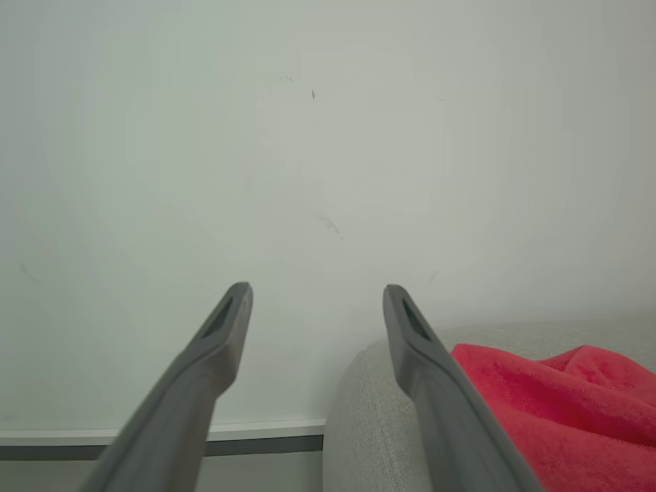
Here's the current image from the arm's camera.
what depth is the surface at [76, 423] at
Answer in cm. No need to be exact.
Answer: Close to 53 cm.
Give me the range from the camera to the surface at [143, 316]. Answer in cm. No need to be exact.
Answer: Its depth is about 48 cm.
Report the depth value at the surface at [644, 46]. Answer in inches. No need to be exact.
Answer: Close to 17 in.
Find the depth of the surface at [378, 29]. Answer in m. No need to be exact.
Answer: Estimated at 0.40 m.
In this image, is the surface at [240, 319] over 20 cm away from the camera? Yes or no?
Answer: No.
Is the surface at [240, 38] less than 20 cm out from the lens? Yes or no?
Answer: No.
